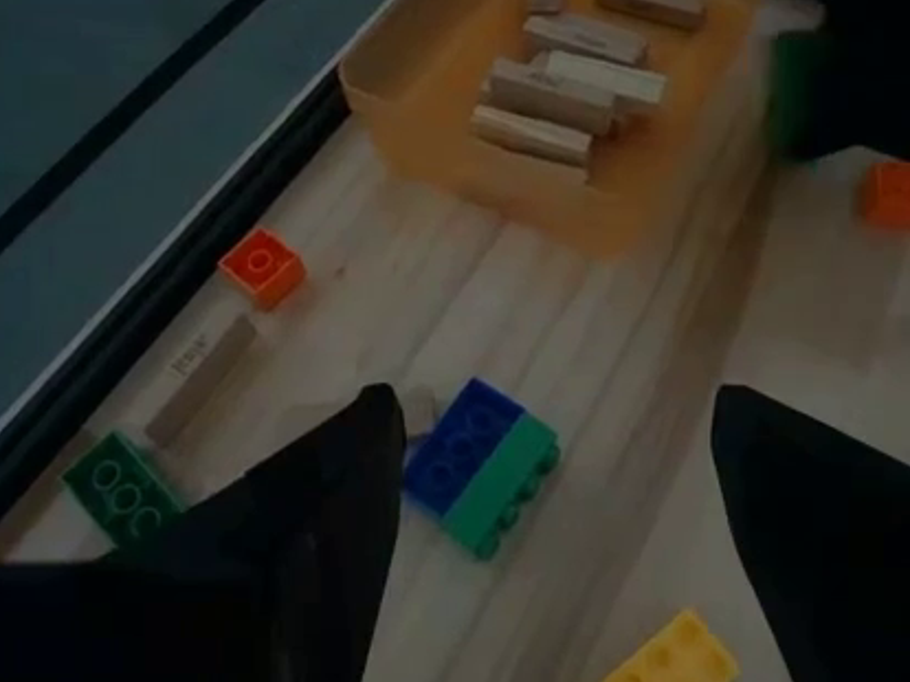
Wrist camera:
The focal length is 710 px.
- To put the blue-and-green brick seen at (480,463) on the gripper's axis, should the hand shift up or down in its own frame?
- down
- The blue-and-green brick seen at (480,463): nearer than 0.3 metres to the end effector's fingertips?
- yes
